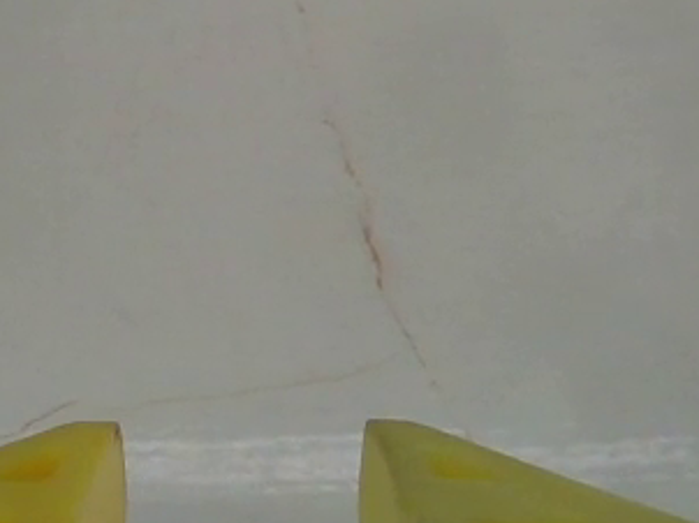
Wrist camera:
is the spot at (93, 190) behind the spot at (663, 521) depth-wise
A) Yes
B) No
Answer: A
Please give distance of the spot at (93, 190) from the spot at (304, 89).
A) 52 millimeters
B) 96 millimeters
Answer: A
distance camera the spot at (690, 392)
A) 195 millimeters
B) 56 millimeters
C) 104 millimeters
D) 365 millimeters
Answer: A
how far apart the spot at (619, 510) and the spot at (695, 274)
A) 59 millimeters
B) 123 millimeters
Answer: B
Which lies at the greater depth: the spot at (619, 510) or the spot at (695, 274)?
A) the spot at (695, 274)
B) the spot at (619, 510)
Answer: A
Please determine how far apart the spot at (690, 392) and the spot at (329, 1) are.
A) 107 millimeters
B) 374 millimeters
C) 57 millimeters
D) 200 millimeters
Answer: A
I'd like the distance from the camera to the spot at (329, 1).
A) 46 millimeters
B) 372 millimeters
C) 92 millimeters
D) 185 millimeters
Answer: D
